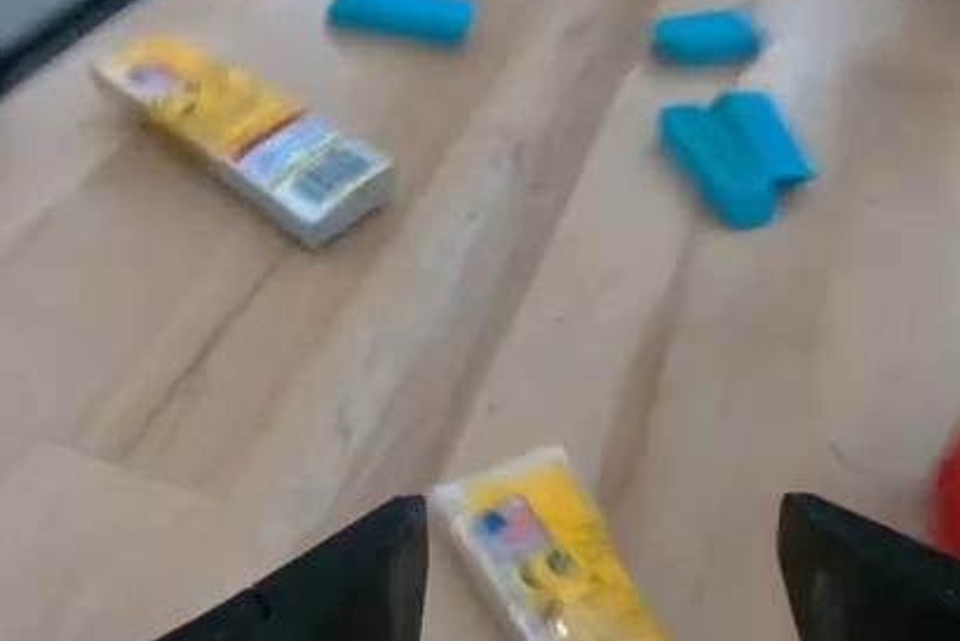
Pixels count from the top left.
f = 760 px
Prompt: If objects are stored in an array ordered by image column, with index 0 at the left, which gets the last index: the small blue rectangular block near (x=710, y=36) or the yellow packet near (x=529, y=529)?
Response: the small blue rectangular block

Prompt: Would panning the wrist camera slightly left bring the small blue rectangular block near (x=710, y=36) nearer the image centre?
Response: no

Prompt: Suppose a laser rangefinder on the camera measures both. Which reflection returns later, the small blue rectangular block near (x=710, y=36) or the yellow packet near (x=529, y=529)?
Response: the small blue rectangular block

